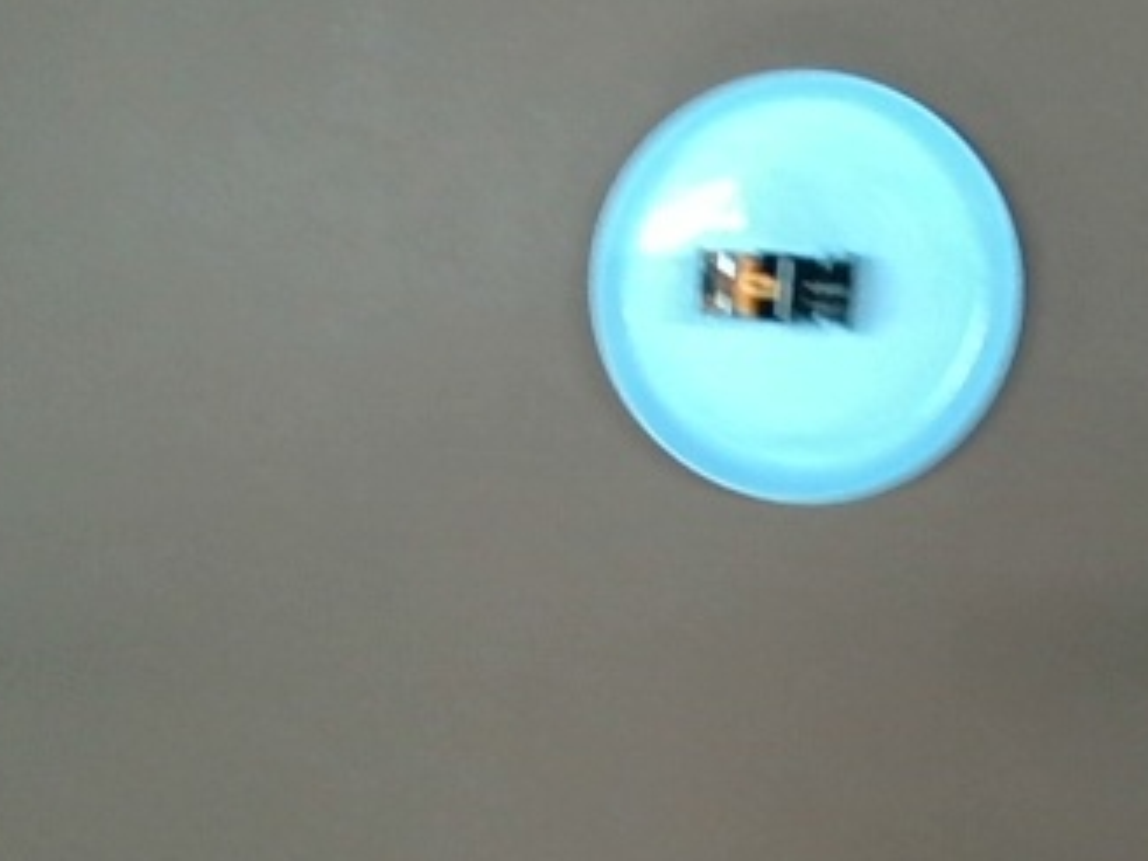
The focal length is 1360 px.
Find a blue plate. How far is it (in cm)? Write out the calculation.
Position in the image: (782, 162)
Opposite edges: (589, 287), (1020, 287)
Span in pixels = 1020 − 589 = 431 px
Actual span ≈ 18.8 cm
Distance from the camera = focal length × actual span ÷ span in pixels = 1360 × 18.8 ÷ 431 = 59.3 cm
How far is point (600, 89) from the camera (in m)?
0.603
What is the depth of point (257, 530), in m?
0.651
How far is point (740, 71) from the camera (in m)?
0.596
